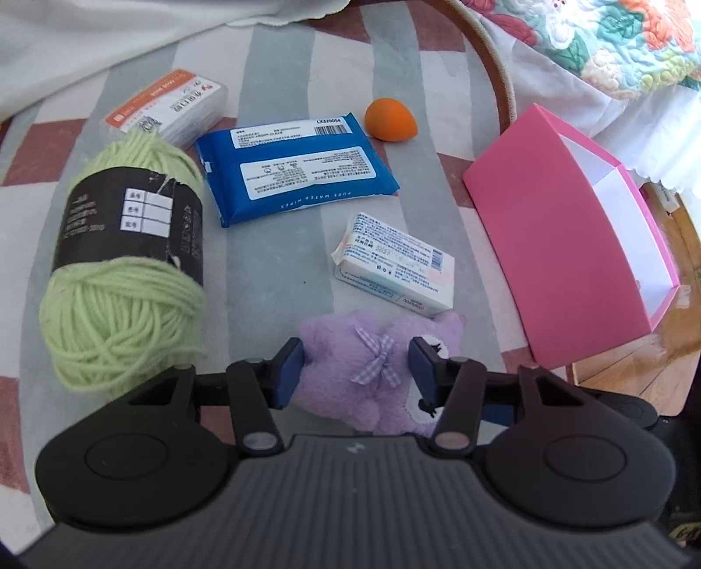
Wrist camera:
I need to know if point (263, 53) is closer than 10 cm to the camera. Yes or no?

no

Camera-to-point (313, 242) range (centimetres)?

20.9 cm

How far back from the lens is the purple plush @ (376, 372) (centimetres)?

14.6 cm

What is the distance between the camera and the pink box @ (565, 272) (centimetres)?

21.0 cm

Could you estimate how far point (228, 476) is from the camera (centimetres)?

4.7 cm

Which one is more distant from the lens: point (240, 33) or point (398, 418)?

point (240, 33)

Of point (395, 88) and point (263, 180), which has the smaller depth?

point (263, 180)

